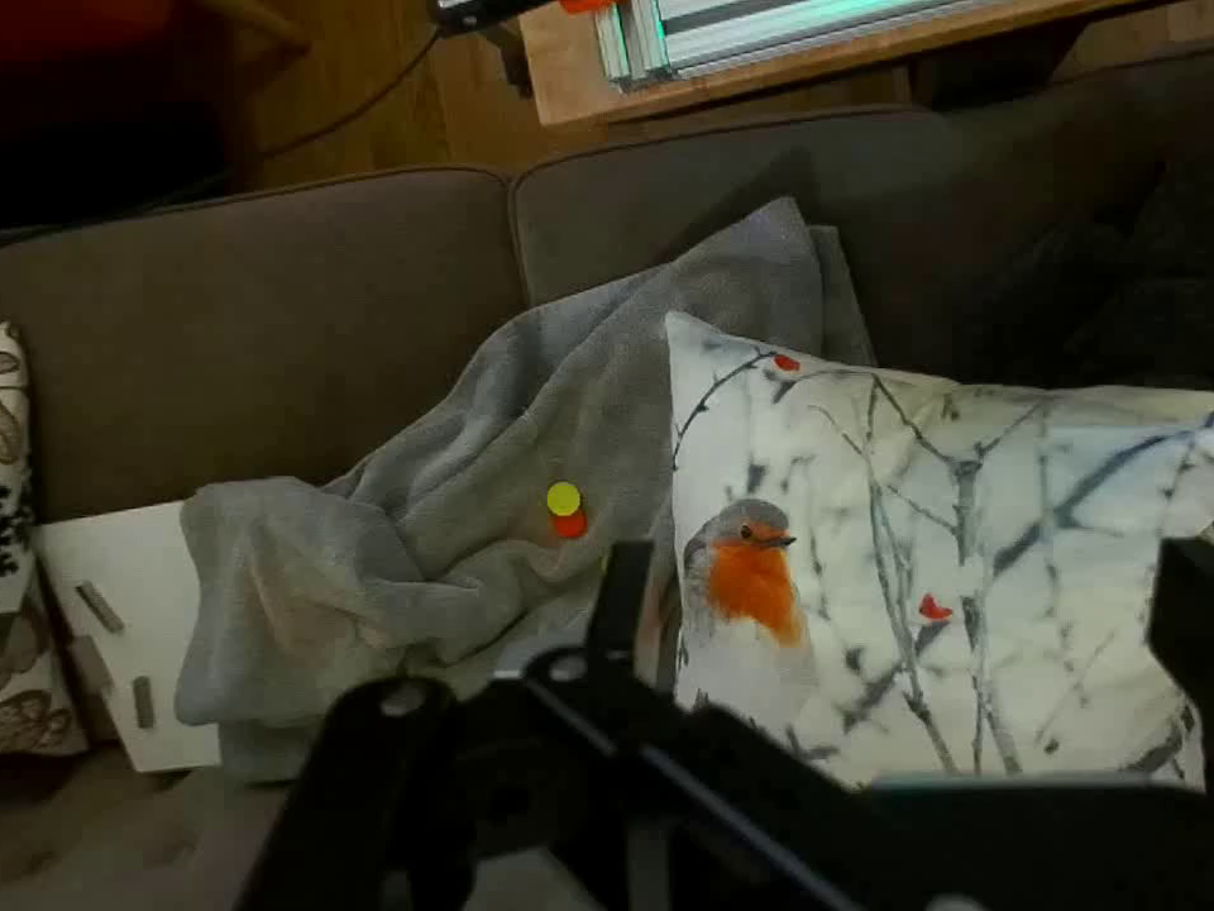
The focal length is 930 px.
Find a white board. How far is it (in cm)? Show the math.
Position in the image: (128, 619)
Edges: (108, 514), (155, 771)
Apparent size = √((155 - 108)² + (771 - 514)²) = 261 px
Physical size ≈ 29.0 cm
Depth = focal length × physical size / apparent size = 930 × 29.0 / 261 = 103.3 cm
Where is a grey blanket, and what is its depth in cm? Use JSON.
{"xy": [452, 505], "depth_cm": 86.4}
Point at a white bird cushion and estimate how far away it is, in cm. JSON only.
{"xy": [919, 544], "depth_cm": 60.6}
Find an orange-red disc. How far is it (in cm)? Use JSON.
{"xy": [570, 524], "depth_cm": 88.5}
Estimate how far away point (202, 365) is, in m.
0.952
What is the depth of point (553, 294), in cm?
87.4
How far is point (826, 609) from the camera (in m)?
0.630
